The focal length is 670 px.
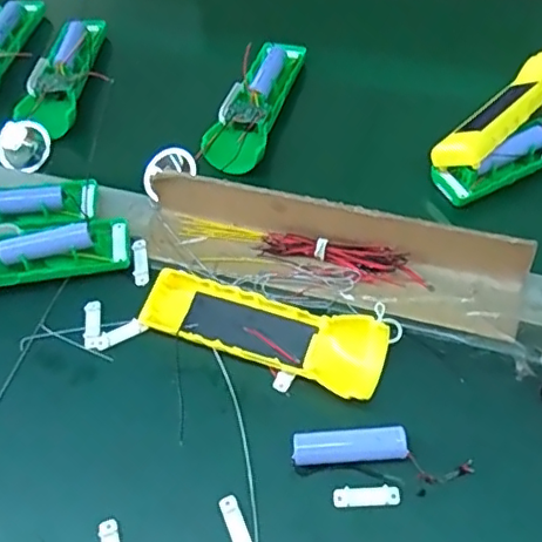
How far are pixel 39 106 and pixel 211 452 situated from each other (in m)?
0.38

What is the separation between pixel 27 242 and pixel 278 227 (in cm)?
18.4

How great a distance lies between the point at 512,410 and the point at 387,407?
0.08 meters

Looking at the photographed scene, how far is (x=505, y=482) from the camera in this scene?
0.38 m

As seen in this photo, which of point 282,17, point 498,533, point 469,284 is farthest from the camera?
point 282,17

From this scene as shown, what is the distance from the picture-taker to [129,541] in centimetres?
38.5

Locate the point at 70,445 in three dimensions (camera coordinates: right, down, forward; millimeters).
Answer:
(-126, 110, 426)

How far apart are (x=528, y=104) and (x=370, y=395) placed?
282 mm

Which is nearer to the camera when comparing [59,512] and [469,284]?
[59,512]

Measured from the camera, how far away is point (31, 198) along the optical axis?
1.704 ft

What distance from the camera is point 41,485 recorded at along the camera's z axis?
41.4 centimetres

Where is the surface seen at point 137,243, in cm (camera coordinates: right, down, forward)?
(-10.1, -2.1, 50.6)

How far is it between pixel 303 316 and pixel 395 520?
138 mm

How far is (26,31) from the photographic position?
0.71 m

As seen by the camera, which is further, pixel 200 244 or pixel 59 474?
pixel 200 244

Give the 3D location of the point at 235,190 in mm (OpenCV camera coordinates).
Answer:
(-26, -58, 482)

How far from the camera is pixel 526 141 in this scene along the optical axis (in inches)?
20.35

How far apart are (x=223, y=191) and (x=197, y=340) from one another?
0.12 meters

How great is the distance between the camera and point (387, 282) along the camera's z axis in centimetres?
46.5

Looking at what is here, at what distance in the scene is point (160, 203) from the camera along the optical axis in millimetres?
523

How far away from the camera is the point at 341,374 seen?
422 millimetres

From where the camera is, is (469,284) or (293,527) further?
(469,284)

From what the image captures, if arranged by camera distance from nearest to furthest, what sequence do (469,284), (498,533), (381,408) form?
(498,533), (381,408), (469,284)
